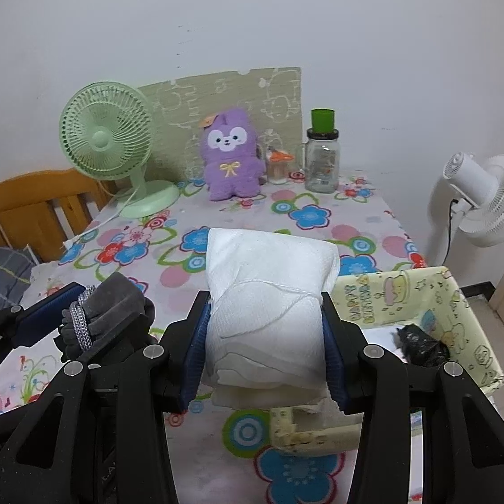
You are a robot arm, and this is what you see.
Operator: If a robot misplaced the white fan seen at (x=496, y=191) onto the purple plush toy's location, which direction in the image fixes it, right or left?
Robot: right
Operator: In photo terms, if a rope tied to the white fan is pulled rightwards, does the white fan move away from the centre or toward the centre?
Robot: away from the centre
